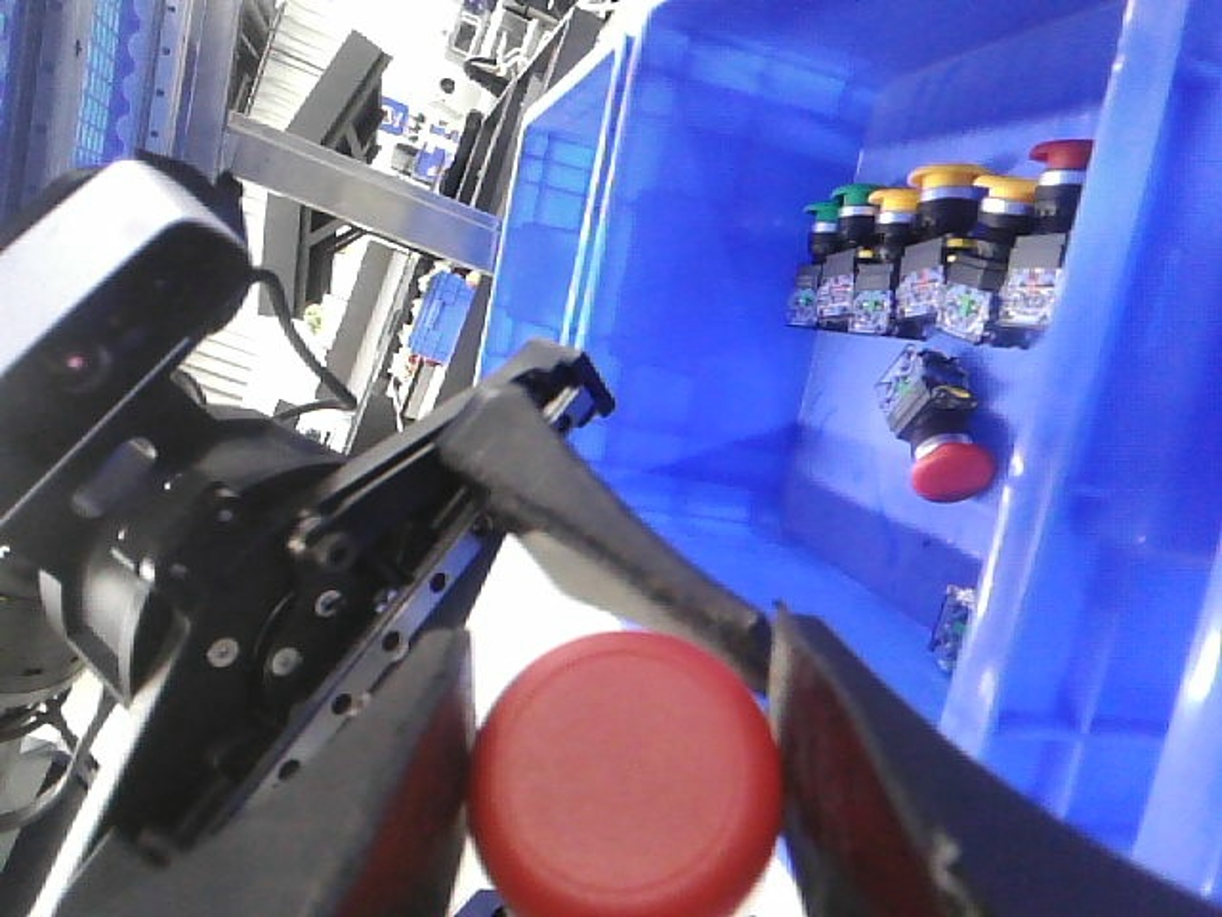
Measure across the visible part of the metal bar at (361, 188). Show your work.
Physical size ≈ 6.1 cm
Endpoints: (349, 220), (370, 169)
Apparent size = √((370 - 349)² + (220 - 169)²) = 55 px
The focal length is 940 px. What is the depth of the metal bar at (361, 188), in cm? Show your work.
Depth = focal length × physical size / apparent size = 940 × 6.1 / 55 = 104.3 cm
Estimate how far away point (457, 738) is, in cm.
10.0
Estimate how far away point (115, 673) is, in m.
0.185
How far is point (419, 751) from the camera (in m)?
0.087
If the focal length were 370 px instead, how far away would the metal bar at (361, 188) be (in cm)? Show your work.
Depth = focal length × physical size / apparent size = 370 × 6.1 / 55 = 41.0 cm
